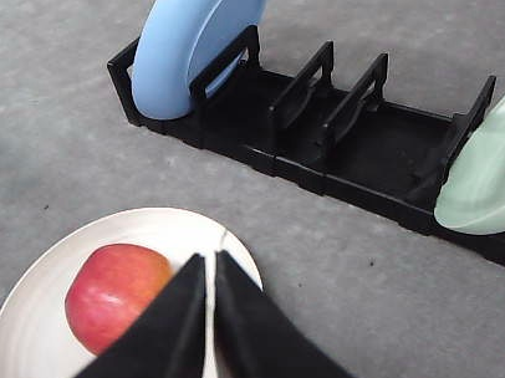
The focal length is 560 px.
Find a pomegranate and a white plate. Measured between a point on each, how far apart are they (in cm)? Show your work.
Pomegranate: pixel (113, 296), depth: about 37.3 cm
White plate: pixel (30, 350), depth: about 41.3 cm
Difference in the image plane: about 8.4 cm
Depth difference = 41.3 - 37.3 = 4.0 cm
Distance = sqrt(difference in the image plane^2 + depth difference^2) = sqrt(8.4^2 + 4.0^2) = 9.3 cm
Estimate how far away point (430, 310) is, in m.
0.386
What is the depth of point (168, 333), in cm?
8.8
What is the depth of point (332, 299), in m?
0.407
